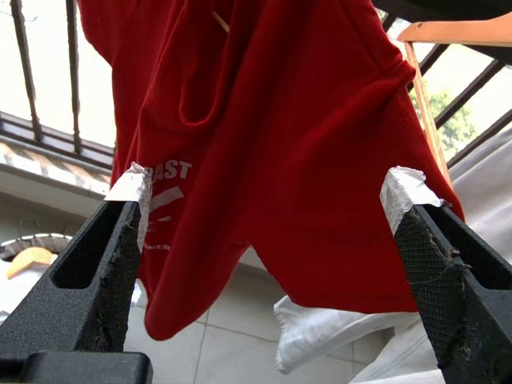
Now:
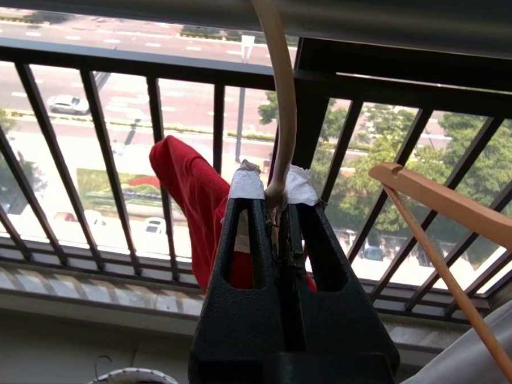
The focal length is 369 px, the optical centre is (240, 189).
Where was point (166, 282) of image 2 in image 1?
[105, 166]
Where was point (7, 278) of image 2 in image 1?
out of view
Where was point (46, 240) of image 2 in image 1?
out of view
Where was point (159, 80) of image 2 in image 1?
out of view
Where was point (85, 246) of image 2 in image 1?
[24, 114]
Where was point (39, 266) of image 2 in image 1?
out of view
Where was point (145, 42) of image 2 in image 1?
out of view
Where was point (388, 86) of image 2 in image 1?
out of view
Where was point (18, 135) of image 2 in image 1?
out of view
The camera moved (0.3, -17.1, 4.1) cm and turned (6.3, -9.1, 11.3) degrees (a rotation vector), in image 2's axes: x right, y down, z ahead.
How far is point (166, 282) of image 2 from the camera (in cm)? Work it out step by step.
In image 1: (105, 166)
Lens distortion: small
Without the rotation = (105, 166) rotated by (-6.3, 9.1, -11.3) degrees = (170, 227)
Parallax in y = 227 - 282 = -55 px
Pixels from centre = 227 - 189 = 38 px
Depth = (focal length · move down - pixels from centre · move ahead) / parallax = (369 · (-17.1) - 38 · 4.1) / (-55) = (-6309.9 - 155.8) / (-55) = -6465.7 / (-55) = 117.6 cm
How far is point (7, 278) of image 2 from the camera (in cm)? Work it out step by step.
In image 1: out of view, so can't triangulate
Depth by eye ≈ 120.3 cm
